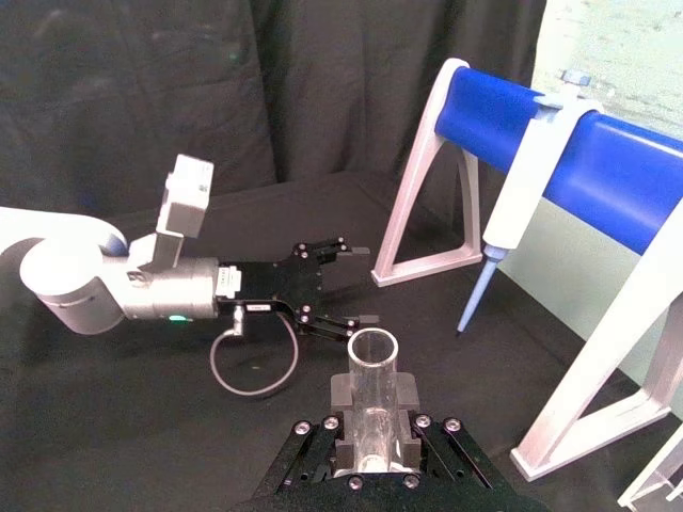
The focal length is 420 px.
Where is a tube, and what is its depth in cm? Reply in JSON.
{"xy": [374, 347], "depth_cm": 14.5}
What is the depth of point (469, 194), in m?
0.537
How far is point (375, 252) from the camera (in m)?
0.627
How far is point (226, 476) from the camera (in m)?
0.360
